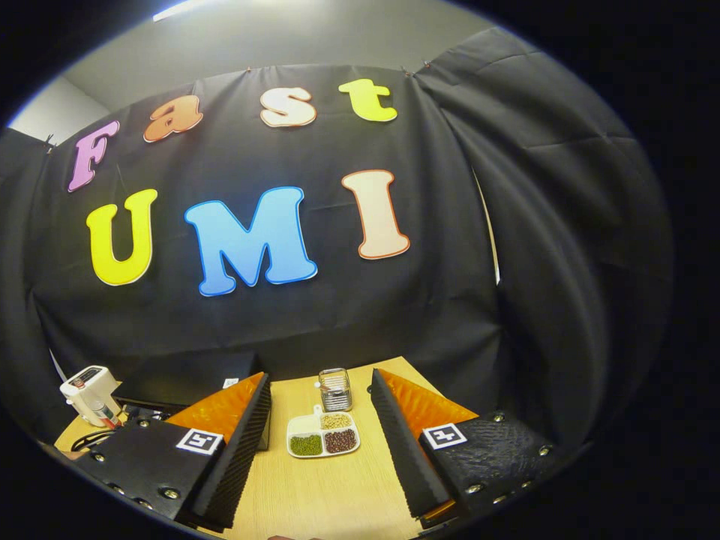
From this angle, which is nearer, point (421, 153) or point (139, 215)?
point (139, 215)

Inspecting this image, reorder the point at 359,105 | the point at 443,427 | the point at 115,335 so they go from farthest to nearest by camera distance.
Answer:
1. the point at 359,105
2. the point at 115,335
3. the point at 443,427

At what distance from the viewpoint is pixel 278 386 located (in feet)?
1.892

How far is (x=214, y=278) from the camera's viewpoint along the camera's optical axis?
554mm

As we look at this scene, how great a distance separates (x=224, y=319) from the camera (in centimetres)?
56.6

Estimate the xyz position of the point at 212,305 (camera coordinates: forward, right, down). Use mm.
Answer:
(556, -394, 110)

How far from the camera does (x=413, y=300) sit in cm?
74.7

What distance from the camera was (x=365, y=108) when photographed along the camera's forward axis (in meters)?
0.691

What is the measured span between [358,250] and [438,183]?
39.2cm

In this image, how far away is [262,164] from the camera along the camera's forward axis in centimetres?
58.9

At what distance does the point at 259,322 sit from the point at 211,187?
0.454 m

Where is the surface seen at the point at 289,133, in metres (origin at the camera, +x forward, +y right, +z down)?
(0.612, -0.193, -0.485)

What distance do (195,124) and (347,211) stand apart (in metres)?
0.619

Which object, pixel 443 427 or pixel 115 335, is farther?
pixel 115 335

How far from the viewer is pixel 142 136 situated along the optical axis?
17.18 inches

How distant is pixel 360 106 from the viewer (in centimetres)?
68.5

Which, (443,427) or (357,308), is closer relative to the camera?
(443,427)

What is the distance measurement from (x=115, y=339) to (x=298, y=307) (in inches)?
25.80

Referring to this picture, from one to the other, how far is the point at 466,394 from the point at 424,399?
32.81 inches

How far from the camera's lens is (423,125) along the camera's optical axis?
0.744m

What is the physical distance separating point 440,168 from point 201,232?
79.3 centimetres

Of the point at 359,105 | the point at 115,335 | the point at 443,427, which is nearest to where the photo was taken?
the point at 443,427

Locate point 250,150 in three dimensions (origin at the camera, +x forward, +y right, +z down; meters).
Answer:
(0.576, -0.302, -0.408)
